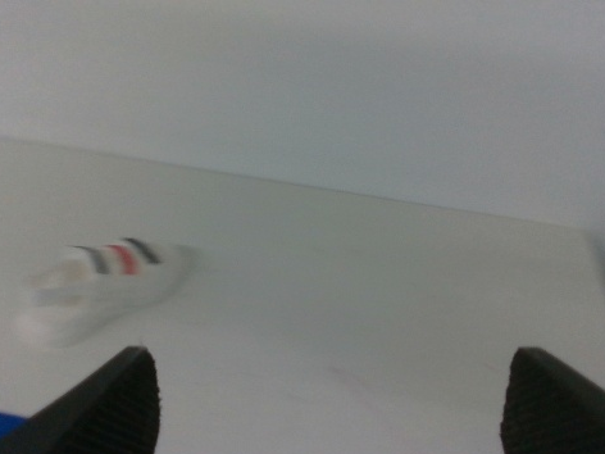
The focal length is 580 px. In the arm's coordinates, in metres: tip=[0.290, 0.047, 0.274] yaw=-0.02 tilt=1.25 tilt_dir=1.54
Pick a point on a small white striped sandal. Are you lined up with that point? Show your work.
Small white striped sandal: pixel (112, 280)
Where the gripper would land, going straight down: below the picture
Gap right in the picture ≈ -0.151 m
Gap up in the picture ≈ 0.261 m
Picture right, in the arm's axes = (cos(yaw), sin(yaw)) = (cos(-0.02), sin(-0.02)) = (1.000, -0.020)
Picture up, in the arm's axes = (-sin(yaw), cos(yaw)) = (0.020, 1.000)
Move = gap right × picture right + gap up × picture up = -0.151 × (1.000, -0.020) + 0.261 × (0.020, 1.000) = (-0.146, 0.264) m
Goal = tip + move = (0.290, 0.047) + (-0.146, 0.264) = (0.144, 0.311) m
Distance to move = √((-0.146)² + 0.264²) = 0.302 m
Lined up (within 0.02 m)? 0.302 ≥ 0.02, so no
